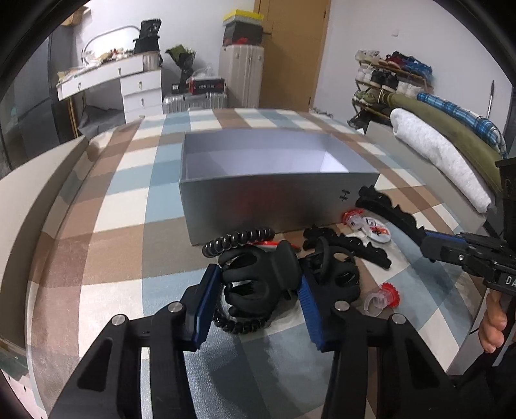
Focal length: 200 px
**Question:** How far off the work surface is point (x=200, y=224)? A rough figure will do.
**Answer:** Its height is 1 inch.

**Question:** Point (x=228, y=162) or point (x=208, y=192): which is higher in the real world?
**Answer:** Point (x=208, y=192) is higher.

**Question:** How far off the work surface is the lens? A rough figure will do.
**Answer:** The camera is at 5 inches.

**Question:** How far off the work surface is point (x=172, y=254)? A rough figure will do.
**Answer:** Its height is 0 inches.

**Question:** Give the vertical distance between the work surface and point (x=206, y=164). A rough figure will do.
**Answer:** Its height is 1 inch.

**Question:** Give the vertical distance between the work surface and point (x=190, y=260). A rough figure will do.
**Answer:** It's 0 inches up.

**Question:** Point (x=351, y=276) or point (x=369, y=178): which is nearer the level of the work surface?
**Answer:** Point (x=351, y=276) is lower.

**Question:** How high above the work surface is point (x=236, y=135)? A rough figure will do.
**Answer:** Its height is 2 inches.

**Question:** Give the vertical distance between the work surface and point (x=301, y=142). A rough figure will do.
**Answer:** It's 2 inches up.

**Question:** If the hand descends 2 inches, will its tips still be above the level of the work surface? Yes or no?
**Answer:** No

